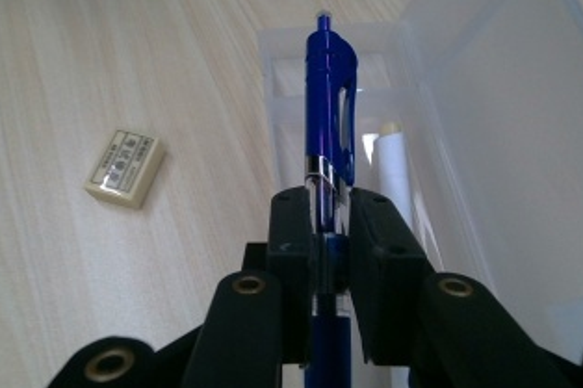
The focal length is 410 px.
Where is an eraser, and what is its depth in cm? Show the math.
Location: (125, 168)
Edge pixels: (110, 201), (140, 136)
Apparent size = √((140 − 110)² + (201 − 136)²) = 72 px
Actual size ≈ 3.2 cm
Depth = focal length × actual size / apparent size = 410 × 3.2 / 72 = 18.2 cm
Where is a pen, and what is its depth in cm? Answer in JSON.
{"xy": [327, 88], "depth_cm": 10.2}
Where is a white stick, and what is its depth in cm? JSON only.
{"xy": [392, 168], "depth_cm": 17.9}
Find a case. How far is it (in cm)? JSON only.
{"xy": [496, 136], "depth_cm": 15.0}
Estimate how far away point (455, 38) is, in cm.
16.9
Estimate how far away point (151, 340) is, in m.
0.157
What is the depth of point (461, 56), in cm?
16.6
